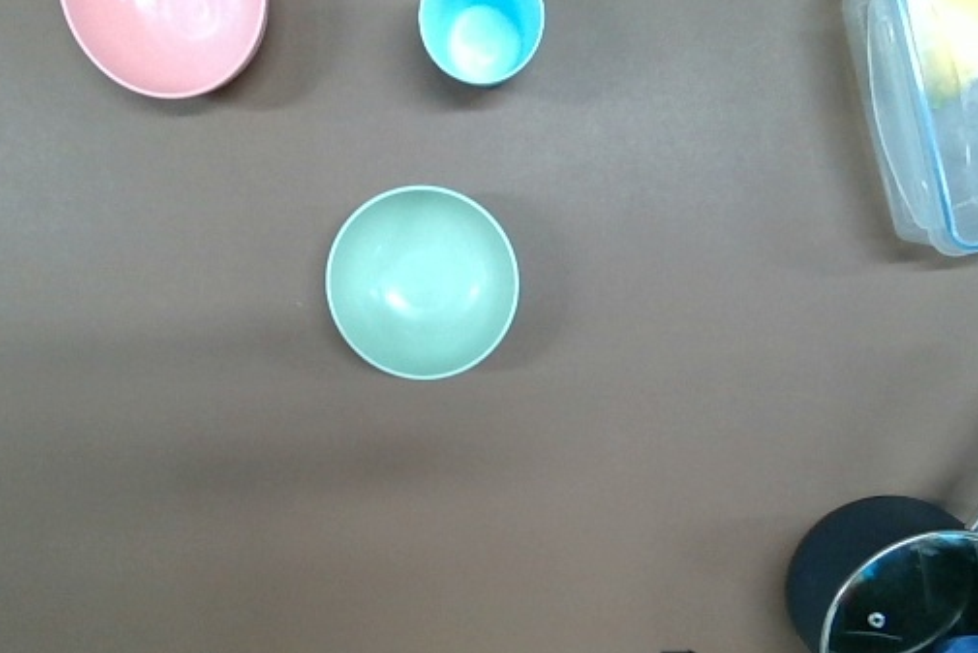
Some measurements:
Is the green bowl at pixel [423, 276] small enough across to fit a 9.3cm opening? nope
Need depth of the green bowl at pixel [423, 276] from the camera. That's 57.3cm.
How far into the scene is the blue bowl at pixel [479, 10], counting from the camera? Roughly 52.7cm.
